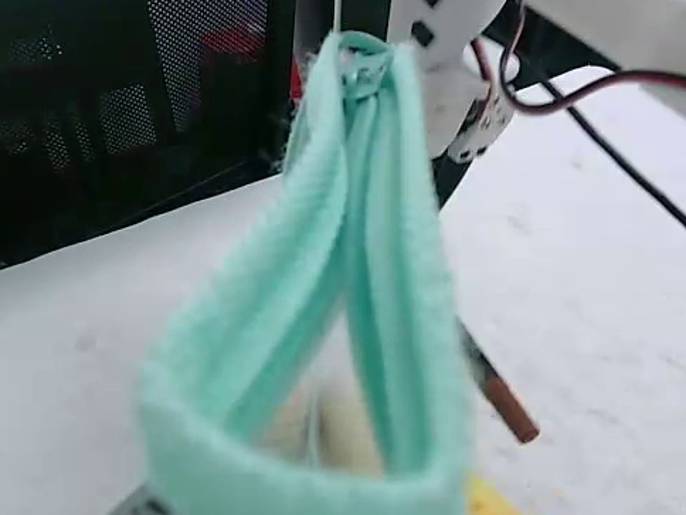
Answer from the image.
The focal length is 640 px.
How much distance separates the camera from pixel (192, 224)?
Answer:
19.6 in.
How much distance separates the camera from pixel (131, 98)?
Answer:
22.5 in.
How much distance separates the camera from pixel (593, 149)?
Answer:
22.0 in.
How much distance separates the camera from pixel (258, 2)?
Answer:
22.7 in.
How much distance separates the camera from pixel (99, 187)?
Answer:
24.1 in.
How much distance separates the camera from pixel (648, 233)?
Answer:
17.7 in.
